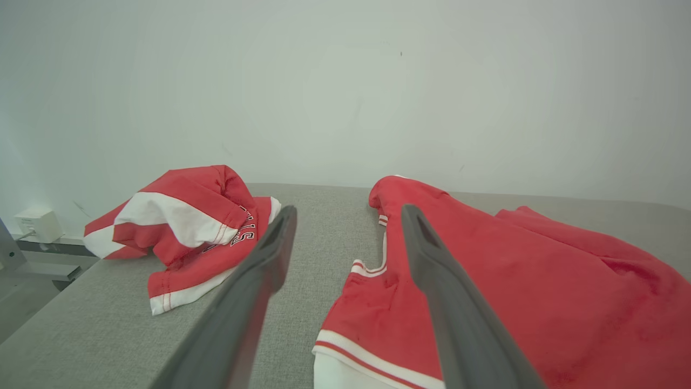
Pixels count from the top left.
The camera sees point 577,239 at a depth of 305 millimeters.
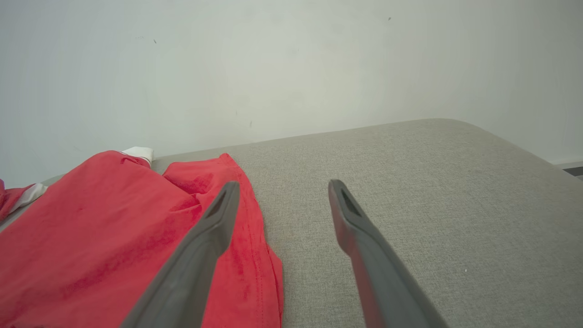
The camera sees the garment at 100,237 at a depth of 257 millimeters.
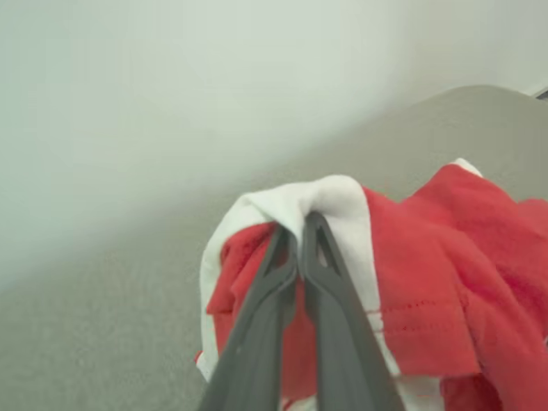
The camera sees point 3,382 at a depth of 260 millimeters.
